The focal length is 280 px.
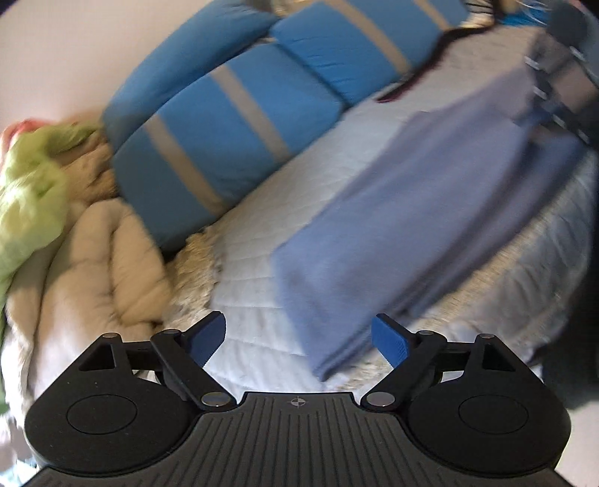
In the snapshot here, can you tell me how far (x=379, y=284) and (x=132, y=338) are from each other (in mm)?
415

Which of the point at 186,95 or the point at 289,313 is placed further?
the point at 186,95

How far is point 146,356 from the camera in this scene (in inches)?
3.09

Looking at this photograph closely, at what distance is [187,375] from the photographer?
70 mm

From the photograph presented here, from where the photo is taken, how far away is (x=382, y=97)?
54.9cm

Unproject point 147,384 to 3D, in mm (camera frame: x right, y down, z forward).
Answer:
(-40, 35, 61)

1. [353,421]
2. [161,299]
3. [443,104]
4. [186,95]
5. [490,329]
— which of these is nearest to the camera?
[353,421]

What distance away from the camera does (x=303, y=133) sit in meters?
0.622

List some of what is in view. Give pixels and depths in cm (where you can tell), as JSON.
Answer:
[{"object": "light green cloth", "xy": [30, 195]}, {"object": "bunched beige comforter", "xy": [97, 262], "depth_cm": 43.4}, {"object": "pale quilted bed", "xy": [255, 285], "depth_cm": 36.7}, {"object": "dark garment", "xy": [431, 60], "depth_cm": 52.2}, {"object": "lavender-blue garment", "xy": [412, 210], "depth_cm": 22.7}]

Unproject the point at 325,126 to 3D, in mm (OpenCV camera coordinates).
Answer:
(69, -303, 620)

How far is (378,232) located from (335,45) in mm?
599

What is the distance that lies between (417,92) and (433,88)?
0.039 m

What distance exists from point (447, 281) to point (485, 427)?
0.163 metres

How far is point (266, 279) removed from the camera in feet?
1.175

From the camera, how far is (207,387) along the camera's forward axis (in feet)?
0.218

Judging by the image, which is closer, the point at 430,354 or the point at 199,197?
the point at 430,354

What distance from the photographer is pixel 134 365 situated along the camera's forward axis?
0.074 metres

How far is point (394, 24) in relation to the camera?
0.519 meters
